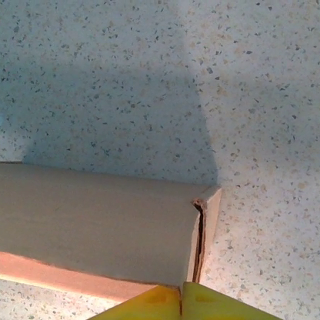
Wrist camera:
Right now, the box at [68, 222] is 0.052 m from the gripper tips.
